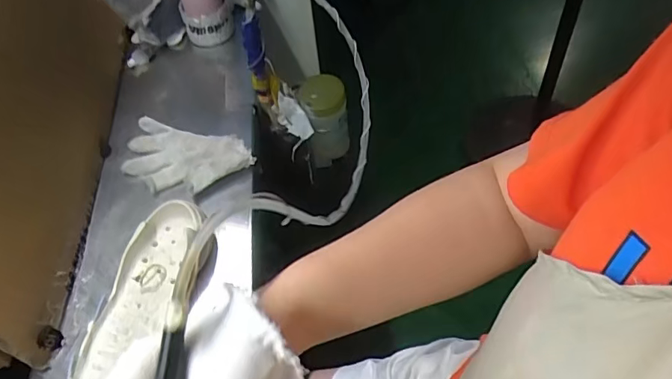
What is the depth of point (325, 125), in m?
0.831
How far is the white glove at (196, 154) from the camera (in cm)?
68.1
